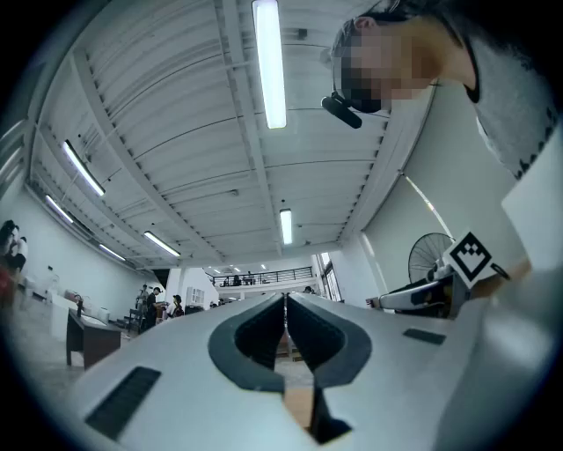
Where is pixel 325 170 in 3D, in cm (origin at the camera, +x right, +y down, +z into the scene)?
(69.6, -89.0, 196.5)

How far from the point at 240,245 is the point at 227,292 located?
13.904 feet

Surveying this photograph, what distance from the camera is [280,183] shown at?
2102 millimetres

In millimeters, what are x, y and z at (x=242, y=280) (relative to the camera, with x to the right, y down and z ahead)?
(-2055, 2806, 6326)

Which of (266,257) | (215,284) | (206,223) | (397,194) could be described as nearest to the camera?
(397,194)

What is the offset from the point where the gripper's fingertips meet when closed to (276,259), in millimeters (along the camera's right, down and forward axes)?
(-188, 992, 3918)

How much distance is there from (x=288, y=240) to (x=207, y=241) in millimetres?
2201

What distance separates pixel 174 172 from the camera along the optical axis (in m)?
1.615

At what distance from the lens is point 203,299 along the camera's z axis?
4.981 metres

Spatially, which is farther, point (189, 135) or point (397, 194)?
point (397, 194)

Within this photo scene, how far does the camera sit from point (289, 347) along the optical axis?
8.392ft

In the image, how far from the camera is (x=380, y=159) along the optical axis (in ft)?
5.603

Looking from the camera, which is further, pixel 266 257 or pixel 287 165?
pixel 266 257

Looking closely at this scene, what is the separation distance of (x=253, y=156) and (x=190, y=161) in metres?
0.969

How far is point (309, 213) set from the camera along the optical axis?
2820mm

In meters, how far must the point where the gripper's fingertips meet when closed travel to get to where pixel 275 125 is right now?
1.384

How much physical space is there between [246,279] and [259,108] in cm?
676.4

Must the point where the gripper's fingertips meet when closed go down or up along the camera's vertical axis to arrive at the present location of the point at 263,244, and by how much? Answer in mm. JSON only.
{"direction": "down", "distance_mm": 479}

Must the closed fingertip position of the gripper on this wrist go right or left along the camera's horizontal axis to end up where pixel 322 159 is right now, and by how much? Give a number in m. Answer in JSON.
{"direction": "right", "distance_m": 0.589}

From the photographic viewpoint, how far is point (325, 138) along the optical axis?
1541 millimetres

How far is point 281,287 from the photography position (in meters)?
6.610

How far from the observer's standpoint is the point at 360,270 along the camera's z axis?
3088 millimetres

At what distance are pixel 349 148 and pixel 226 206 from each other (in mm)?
2303

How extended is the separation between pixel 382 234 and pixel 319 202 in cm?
156.2

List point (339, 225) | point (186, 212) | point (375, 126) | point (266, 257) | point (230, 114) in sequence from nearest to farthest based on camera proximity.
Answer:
point (230, 114)
point (375, 126)
point (186, 212)
point (339, 225)
point (266, 257)

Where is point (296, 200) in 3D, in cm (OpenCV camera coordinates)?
(25.6, -48.3, 245.3)

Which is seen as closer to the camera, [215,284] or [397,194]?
[397,194]
